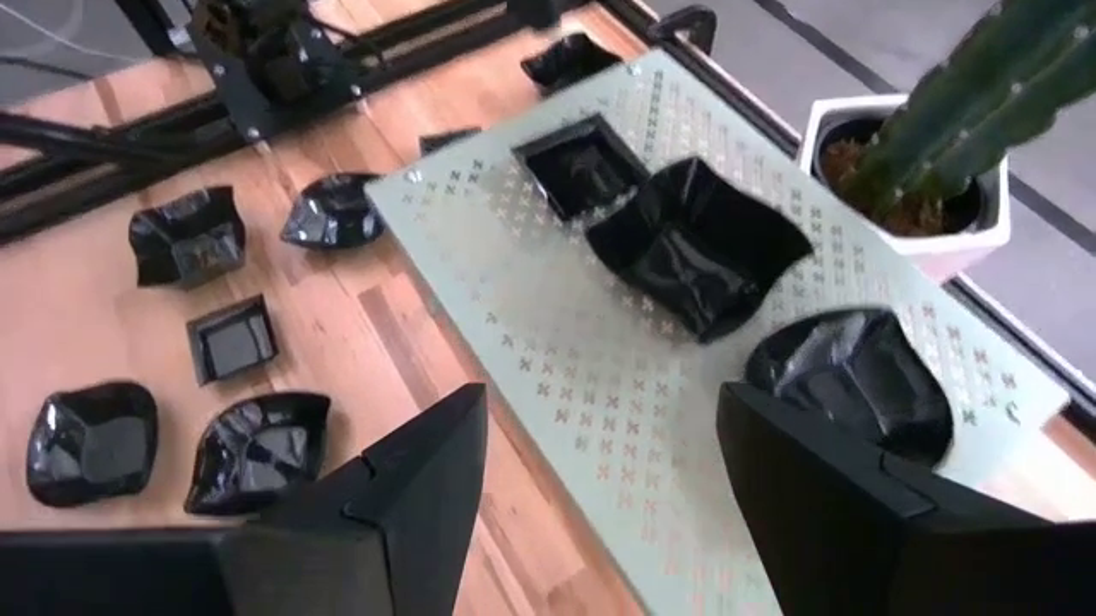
> How far should the jaws open to grab the square mini plate seen at (x=233, y=344)?
1: 3 centimeters
2: 6 centimeters
2: 6 centimeters
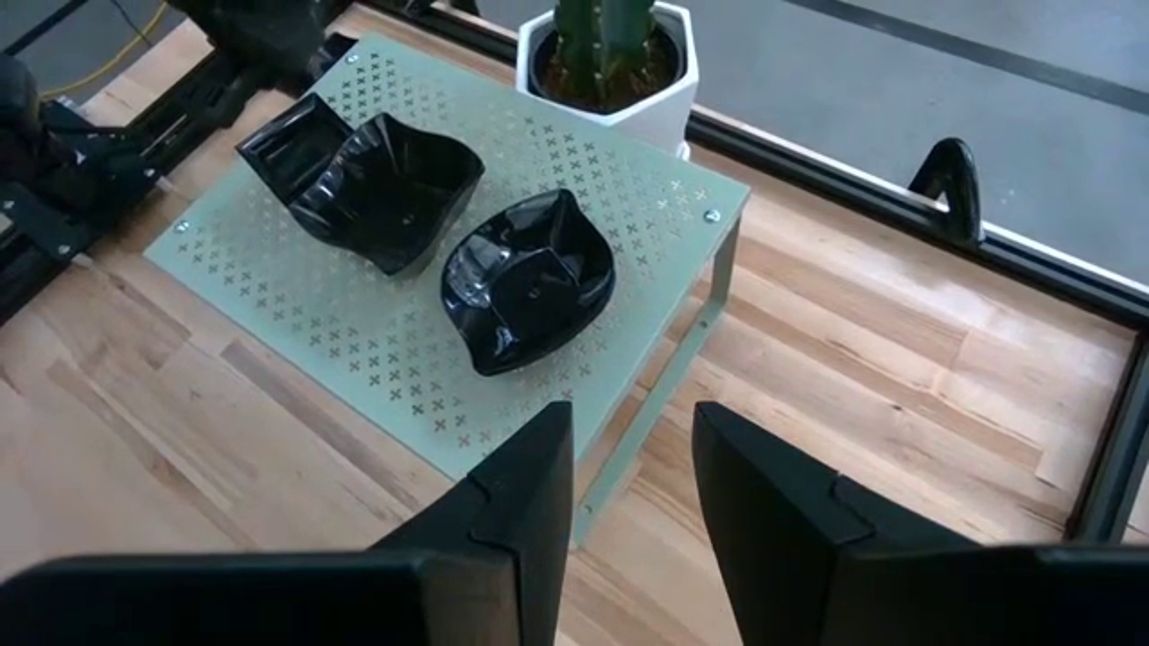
> How far should the jaws open to grab the wavy-edged black plate seen at (x=528, y=270)?
1: 9 centimeters
2: 16 centimeters
3: 5 centimeters
4: 28 centimeters
1: 9 centimeters
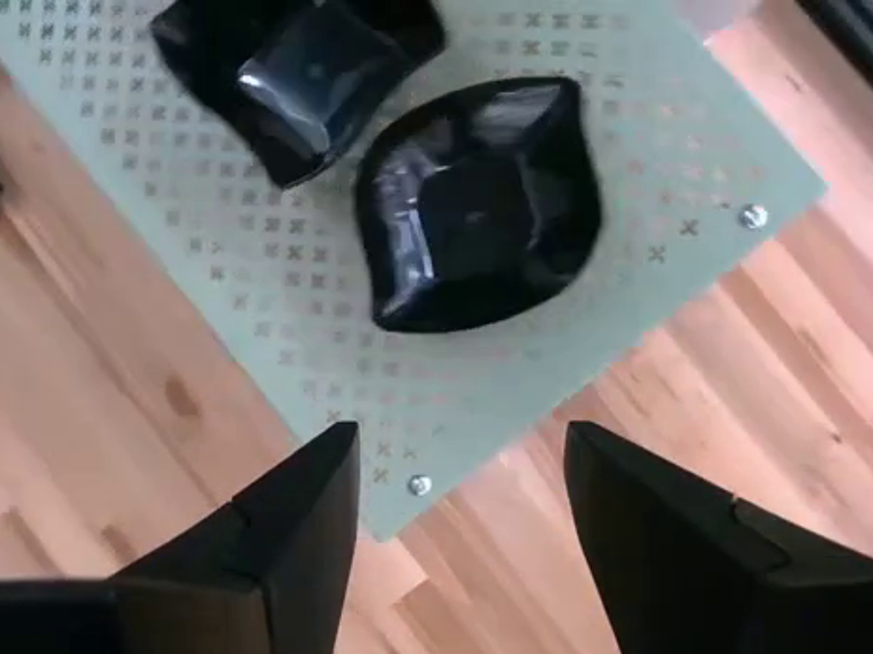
> How far should the jaws open to grab the glossy black plate seen at (x=479, y=200)?
1: 9 centimeters
2: 16 centimeters
1: 9 centimeters
